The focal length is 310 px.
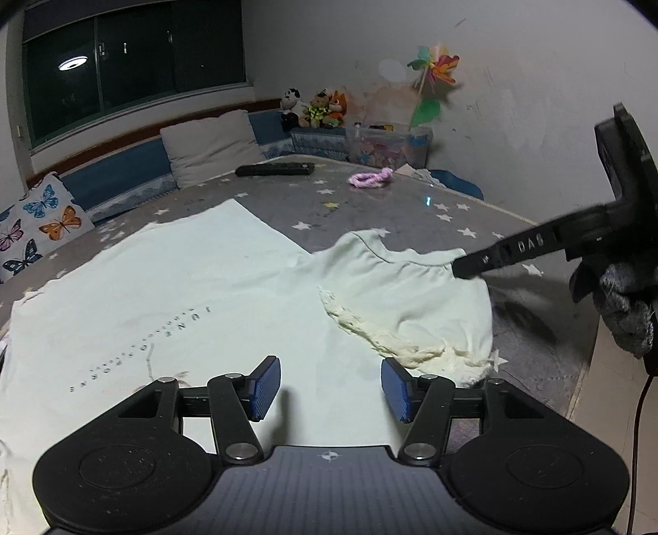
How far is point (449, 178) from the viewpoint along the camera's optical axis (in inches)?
56.06

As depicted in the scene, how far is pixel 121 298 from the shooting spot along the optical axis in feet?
0.868

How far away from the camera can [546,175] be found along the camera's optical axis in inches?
44.53

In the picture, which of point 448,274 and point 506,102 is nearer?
point 448,274

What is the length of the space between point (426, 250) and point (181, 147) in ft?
5.710

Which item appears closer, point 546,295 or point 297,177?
point 546,295

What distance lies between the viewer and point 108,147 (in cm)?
148.0

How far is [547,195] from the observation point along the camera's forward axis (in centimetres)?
117.2

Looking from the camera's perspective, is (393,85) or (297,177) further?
(393,85)

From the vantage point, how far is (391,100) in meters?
1.543

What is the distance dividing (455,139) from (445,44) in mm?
546

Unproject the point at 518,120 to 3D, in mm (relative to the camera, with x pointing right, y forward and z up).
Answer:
(885, 1101, 804)

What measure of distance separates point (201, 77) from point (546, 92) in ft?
8.739

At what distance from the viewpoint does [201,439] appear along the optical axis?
0.150 metres

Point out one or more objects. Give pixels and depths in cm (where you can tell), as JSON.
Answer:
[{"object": "T-shirt", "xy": [173, 296], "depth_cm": 26.1}, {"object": "grey star-patterned table", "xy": [411, 214], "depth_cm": 39.0}, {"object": "clear plastic box", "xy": [391, 146]}]

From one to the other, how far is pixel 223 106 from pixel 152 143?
1.003 m

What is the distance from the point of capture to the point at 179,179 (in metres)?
1.570

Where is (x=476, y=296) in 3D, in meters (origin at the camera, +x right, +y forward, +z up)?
(0.109, 0.215, -0.006)
